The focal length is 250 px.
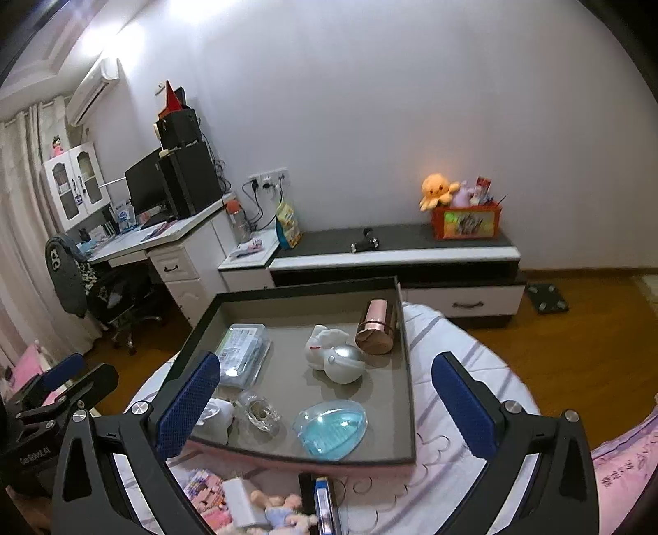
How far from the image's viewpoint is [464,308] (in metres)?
1.04

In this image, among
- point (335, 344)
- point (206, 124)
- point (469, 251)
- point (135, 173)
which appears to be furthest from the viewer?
point (135, 173)

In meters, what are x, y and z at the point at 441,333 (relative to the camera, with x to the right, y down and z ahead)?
(0.149, 0.065, 0.294)

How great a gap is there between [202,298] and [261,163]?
2.590ft

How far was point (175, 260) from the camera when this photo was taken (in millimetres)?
1083

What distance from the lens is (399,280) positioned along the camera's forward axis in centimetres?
108.6

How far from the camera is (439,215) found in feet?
3.33

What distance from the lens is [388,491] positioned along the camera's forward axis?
0.534 ft

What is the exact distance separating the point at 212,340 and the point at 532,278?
173.9 cm

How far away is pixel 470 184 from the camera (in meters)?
1.07

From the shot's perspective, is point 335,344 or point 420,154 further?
point 420,154

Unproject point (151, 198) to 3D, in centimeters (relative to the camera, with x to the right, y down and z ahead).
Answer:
(-115.3, -56.3, 135.0)

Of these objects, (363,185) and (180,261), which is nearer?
(180,261)

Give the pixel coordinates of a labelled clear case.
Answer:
(243, 358)

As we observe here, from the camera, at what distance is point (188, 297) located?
1229 millimetres

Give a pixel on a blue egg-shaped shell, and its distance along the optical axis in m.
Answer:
(331, 428), 0.220 m

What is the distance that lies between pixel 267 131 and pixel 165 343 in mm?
1517

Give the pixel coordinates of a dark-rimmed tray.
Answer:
[405, 370]

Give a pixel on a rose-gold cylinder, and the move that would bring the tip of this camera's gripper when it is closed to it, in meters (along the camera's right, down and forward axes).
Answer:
(376, 333), offset (0.058, 0.021, 0.145)

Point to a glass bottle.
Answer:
(261,413)

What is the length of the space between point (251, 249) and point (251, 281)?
6.86 inches

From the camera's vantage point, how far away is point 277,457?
165mm
